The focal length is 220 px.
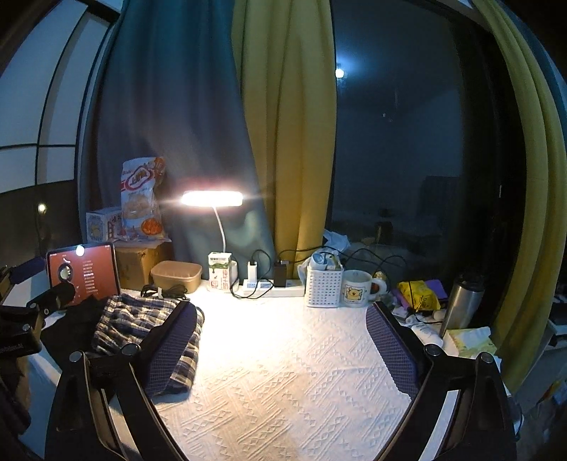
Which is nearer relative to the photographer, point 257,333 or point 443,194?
point 257,333

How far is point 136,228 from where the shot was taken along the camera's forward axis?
0.602 metres

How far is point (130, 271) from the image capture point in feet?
1.829

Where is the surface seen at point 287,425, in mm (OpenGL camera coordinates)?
(8, -281, -249)

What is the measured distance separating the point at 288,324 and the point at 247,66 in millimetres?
678

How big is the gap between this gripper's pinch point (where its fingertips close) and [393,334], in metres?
0.070

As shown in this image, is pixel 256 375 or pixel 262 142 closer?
pixel 256 375

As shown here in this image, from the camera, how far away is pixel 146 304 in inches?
17.45

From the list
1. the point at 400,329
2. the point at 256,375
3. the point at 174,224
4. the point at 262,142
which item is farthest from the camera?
the point at 174,224

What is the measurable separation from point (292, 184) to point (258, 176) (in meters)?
0.098

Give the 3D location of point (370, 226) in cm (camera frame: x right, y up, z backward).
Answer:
(34.2, 6.0, -79.4)

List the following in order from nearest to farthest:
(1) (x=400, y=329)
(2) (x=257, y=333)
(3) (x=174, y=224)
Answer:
(1) (x=400, y=329), (2) (x=257, y=333), (3) (x=174, y=224)

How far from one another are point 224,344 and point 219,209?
1.178ft

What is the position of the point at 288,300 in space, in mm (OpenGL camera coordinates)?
(20, -170, -626)

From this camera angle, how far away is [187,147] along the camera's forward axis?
1.850ft

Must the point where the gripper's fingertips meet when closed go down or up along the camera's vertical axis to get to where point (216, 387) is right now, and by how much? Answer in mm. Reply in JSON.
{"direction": "down", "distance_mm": 222}

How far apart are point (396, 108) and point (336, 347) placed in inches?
36.33

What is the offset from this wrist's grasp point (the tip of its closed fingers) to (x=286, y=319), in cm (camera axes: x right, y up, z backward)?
(1.2, -16.1, -41.2)

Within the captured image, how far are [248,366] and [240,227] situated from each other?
14.98 inches

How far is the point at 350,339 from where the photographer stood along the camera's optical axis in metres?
0.455

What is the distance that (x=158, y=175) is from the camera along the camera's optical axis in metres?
0.641

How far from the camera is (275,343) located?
0.450m

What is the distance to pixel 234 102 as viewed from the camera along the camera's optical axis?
1.491 feet

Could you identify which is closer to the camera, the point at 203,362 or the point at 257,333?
the point at 203,362

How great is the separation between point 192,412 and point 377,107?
1090 millimetres

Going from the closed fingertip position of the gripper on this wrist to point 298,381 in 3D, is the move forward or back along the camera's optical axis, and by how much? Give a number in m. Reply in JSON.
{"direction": "forward", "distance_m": 0.214}

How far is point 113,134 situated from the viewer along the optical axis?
1.823 feet
